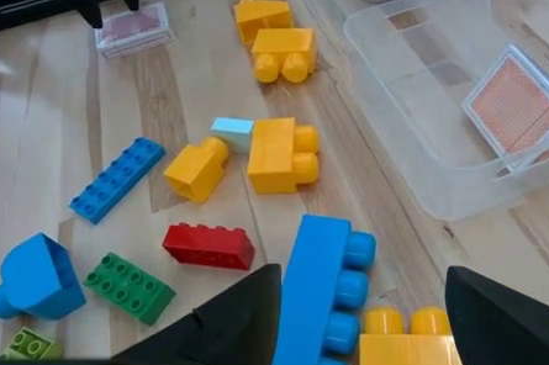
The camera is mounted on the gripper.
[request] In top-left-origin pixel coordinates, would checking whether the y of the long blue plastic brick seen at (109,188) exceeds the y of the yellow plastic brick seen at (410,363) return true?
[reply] No
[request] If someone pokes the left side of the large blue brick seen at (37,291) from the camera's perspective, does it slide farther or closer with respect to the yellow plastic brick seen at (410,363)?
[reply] Closer
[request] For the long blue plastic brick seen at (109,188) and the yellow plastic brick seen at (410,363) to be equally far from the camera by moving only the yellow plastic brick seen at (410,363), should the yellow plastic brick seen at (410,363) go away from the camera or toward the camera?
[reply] Away from the camera
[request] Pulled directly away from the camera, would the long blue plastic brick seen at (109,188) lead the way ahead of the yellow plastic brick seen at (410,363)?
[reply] Yes
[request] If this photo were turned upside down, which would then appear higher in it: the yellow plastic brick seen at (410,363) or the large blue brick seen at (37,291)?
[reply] The yellow plastic brick
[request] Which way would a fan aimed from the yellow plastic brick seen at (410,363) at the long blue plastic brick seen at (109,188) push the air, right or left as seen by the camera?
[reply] Left
